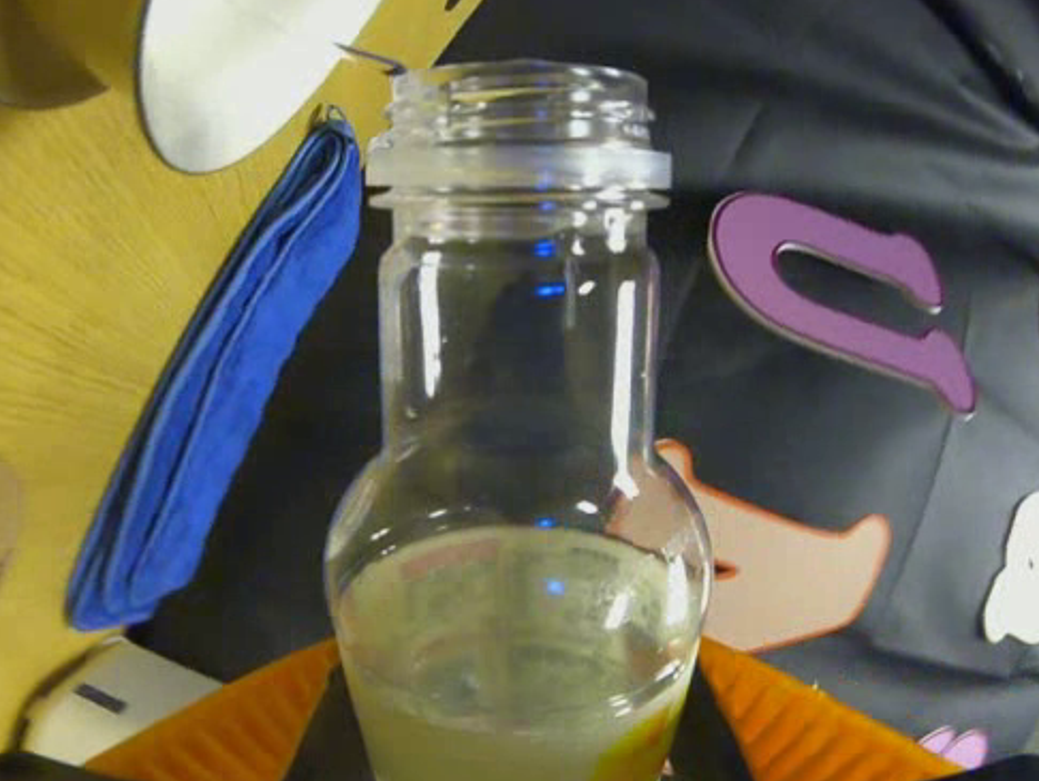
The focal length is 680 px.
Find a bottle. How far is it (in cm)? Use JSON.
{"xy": [516, 557], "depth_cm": 8.8}
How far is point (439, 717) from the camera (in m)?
0.086
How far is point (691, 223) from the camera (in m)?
0.663
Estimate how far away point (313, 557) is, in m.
0.517
